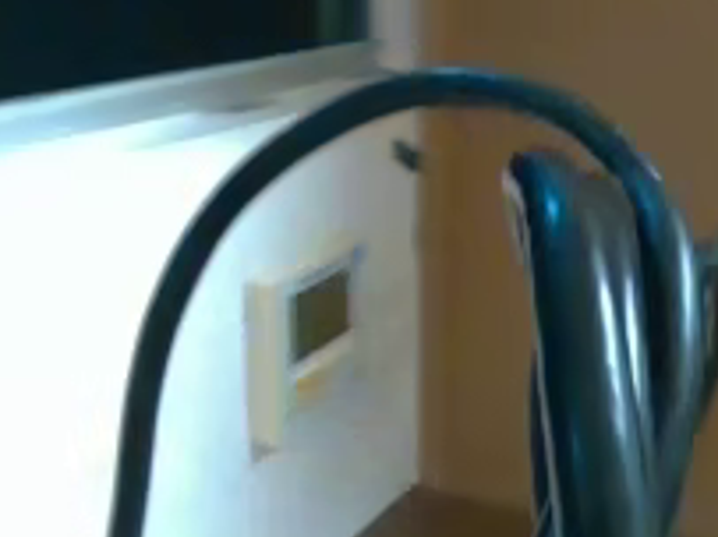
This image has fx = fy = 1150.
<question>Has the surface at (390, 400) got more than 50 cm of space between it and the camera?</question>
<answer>Yes.</answer>
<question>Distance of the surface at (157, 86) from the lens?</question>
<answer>76.9 cm.</answer>
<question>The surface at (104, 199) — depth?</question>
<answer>68.1 cm.</answer>
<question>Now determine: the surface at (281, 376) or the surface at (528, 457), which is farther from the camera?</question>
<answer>The surface at (528, 457).</answer>
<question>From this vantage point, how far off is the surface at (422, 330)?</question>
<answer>103.3 cm.</answer>
